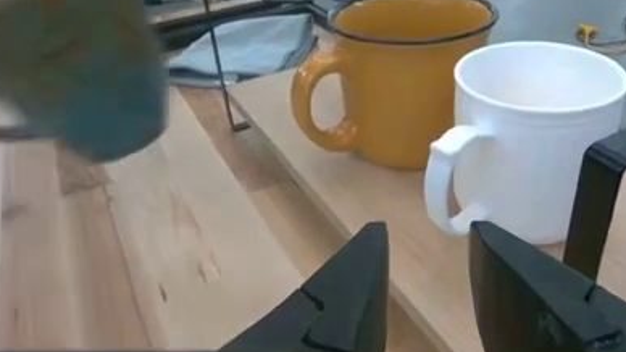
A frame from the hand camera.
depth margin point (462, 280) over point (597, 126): 1.7 inches
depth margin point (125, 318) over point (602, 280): 3.4 inches
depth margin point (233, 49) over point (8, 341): 12.7 inches
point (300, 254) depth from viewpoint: 14.4 inches
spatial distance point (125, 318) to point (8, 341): 2.6 inches
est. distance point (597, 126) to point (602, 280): 3.3 inches
